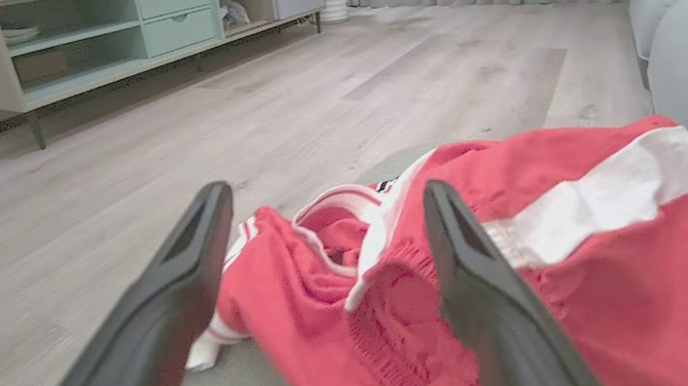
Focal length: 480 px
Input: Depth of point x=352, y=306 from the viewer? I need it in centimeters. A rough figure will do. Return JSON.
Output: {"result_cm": 24}
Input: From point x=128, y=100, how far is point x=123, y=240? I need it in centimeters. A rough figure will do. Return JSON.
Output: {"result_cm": 120}
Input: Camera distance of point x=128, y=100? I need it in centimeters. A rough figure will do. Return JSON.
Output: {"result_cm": 207}
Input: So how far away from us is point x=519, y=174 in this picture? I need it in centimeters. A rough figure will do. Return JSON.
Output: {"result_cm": 22}
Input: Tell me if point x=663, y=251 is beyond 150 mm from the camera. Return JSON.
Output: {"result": true}
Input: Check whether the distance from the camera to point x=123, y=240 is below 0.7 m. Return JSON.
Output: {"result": false}
